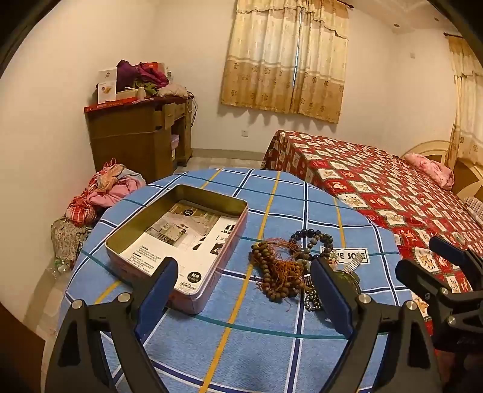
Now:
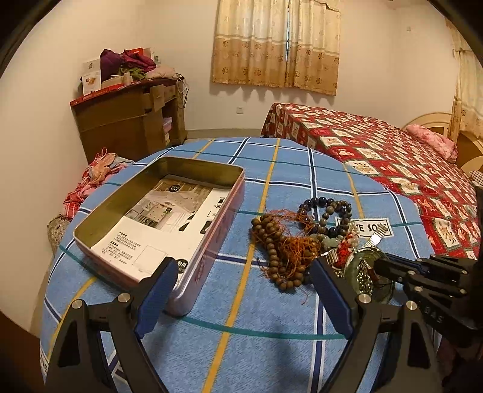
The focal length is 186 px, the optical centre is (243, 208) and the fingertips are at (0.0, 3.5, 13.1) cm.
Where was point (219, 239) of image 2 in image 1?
[226, 259]
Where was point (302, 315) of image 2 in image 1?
[286, 319]
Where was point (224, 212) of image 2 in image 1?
[231, 238]
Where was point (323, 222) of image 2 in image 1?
[307, 250]
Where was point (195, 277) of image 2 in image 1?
[208, 286]
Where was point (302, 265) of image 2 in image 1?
[288, 282]
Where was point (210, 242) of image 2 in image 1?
[220, 261]
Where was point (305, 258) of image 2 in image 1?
[290, 277]
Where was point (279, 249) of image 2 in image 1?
[271, 269]
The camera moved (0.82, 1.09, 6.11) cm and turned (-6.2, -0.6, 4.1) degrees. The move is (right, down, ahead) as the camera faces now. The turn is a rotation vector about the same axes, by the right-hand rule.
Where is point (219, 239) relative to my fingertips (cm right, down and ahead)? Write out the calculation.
In image 1: (226, 259)
Lens distortion: small
Corrected for the turn = (226, 259) rotated by (6.2, 0.6, -4.1) degrees = (231, 239)
Parallax in x = 231 − 219 = 12 px
Pixels from centre = 231 − 243 = -12 px
Depth = (focal length × move right − pixels from centre × move ahead) / parallax = (186 × 0.82 − (-12) × 6.11) / 12 = (152.52 − (-73.32)) / 12 = 225.84 / 12 = 18.8 cm
Right of the camera = (x − centre x) × depth / focal length = (219 − 243) × 18.8 / 186 = -2.4 cm
Down from the camera = (y − centre y) × depth / focal length = (239 − 208) × 18.8 / 186 = 3.1 cm
From the fingertips = (right, down, depth) − fingertips = (-2.4, 3.1, 18.8) − (0.0, 3.5, 13.1) = (-2.4, -0.4, 5.7) cm
If I closed now, would that point be between the fingertips? no
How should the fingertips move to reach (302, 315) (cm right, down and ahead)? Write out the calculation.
In image 1: (286, 319)
Lens distortion: too large to triangulate
Estimated depth ≈ 14.4 cm
Right of the camera ≈ 5.4 cm
Down from the camera ≈ 9.8 cm
From the fingertips = (right, down, depth) − fingertips = (5.4, 9.8, 14.4) − (0.0, 3.5, 13.1) = (5.4, 6.3, 1.3) cm
If I closed now, would that point be between the fingertips? no
